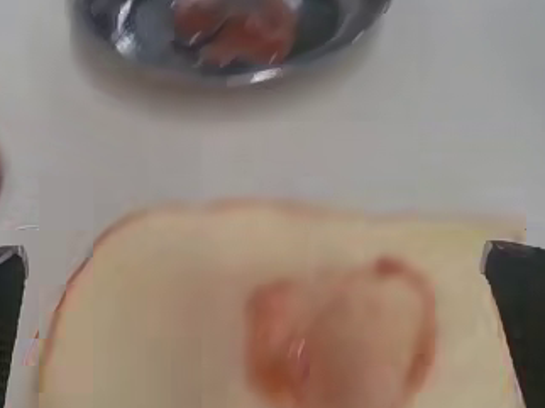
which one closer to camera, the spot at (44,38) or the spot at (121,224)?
spot at (121,224)

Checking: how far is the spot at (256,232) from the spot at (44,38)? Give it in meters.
0.158

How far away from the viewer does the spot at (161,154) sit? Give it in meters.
0.255

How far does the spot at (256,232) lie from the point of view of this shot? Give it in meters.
0.219

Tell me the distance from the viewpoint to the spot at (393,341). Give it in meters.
0.194

